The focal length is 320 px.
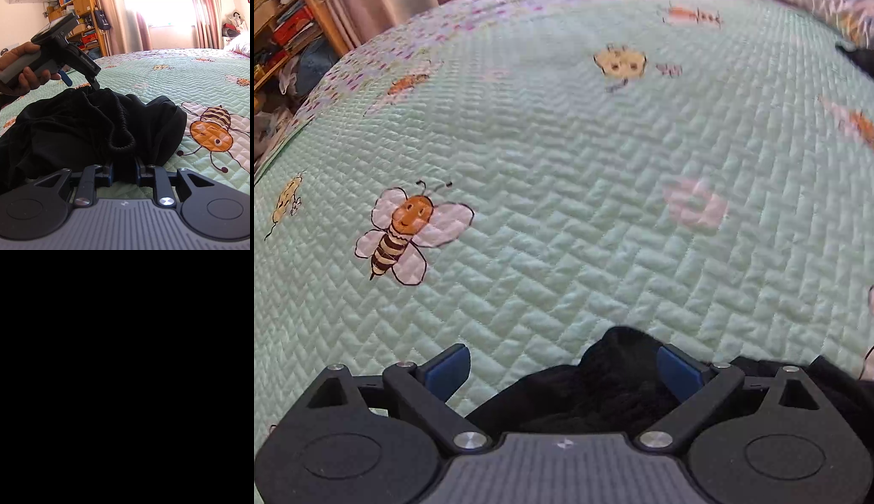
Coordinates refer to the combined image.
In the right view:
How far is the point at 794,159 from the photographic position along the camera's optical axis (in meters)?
0.246

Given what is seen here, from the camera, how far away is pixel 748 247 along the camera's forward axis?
20.9cm

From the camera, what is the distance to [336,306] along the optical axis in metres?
0.250

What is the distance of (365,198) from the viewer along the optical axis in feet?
1.064

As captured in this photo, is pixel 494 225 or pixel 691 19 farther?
pixel 691 19

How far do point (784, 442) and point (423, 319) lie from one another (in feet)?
0.779

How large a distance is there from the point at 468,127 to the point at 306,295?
27.6cm

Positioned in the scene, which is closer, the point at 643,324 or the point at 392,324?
the point at 643,324

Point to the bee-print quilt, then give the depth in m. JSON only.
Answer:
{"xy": [561, 192], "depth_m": 0.267}

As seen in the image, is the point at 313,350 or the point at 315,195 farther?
the point at 315,195

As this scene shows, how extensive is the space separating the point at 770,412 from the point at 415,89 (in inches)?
24.17

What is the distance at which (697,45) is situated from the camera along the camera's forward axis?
0.392 m

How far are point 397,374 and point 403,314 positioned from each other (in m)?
0.168

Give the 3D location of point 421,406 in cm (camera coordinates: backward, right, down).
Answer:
(-6.9, -3.7, 3.9)

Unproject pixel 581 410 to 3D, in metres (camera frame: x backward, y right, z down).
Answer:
(-0.133, 0.008, 0.073)

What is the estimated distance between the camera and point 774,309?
7.13 inches

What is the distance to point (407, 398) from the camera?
0.232 feet

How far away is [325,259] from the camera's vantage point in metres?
0.288
